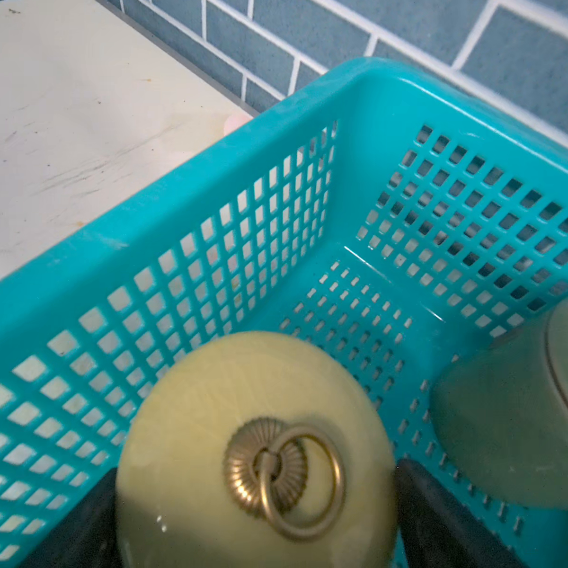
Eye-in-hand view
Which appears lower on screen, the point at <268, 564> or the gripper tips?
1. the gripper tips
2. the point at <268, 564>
2
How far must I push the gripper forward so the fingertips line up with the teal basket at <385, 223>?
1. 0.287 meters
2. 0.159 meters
2
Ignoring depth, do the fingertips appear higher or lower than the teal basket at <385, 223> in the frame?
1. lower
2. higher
1
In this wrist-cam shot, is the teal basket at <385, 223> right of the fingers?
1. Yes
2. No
1
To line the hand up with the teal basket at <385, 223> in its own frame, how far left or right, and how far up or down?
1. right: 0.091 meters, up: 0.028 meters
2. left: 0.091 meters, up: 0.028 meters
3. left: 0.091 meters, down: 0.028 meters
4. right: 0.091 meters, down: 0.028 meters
1
